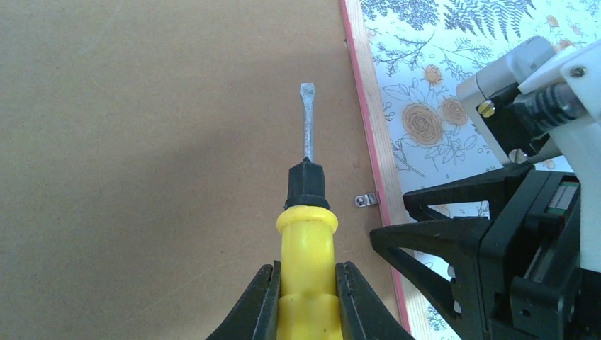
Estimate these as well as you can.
If I'm looking through this camera, how far away is the spot at pixel (114, 134)? Answer in a sentence. The range from the camera to the spot at pixel (114, 134) is 17.2 centimetres.
Guess how far the spot at pixel (222, 17) is from the lens. Answer in a sentence. From the lens, the spot at pixel (222, 17) is about 21.7 centimetres away.
Distance of the spot at pixel (138, 39) from the lens? Answer in a sentence. The spot at pixel (138, 39) appears at a camera distance of 19.4 centimetres.
Depth of the spot at pixel (211, 98) from the viewer? Answer in a sentence. The distance from the camera to the spot at pixel (211, 98) is 19.5 centimetres.
How far is the spot at pixel (464, 159) from where the picture was taken? Answer in a sentence. The camera sees the spot at pixel (464, 159) at a depth of 25.7 centimetres.
For the spot at pixel (247, 55) and the spot at pixel (431, 122), which is farther from the camera? Answer in a sentence. Between the spot at pixel (247, 55) and the spot at pixel (431, 122), the one lying at greater depth is the spot at pixel (431, 122).
Estimate, in the real 3D scene, the distance from the spot at pixel (222, 17) to the spot at pixel (247, 55). Answer in a sentence. The spot at pixel (222, 17) and the spot at pixel (247, 55) are 3.5 centimetres apart.
How far apart are the spot at pixel (431, 122) and the spot at pixel (114, 134) in real space, point to point? Answer in a sentence. The straight-line distance between the spot at pixel (431, 122) and the spot at pixel (114, 134) is 23.3 centimetres.
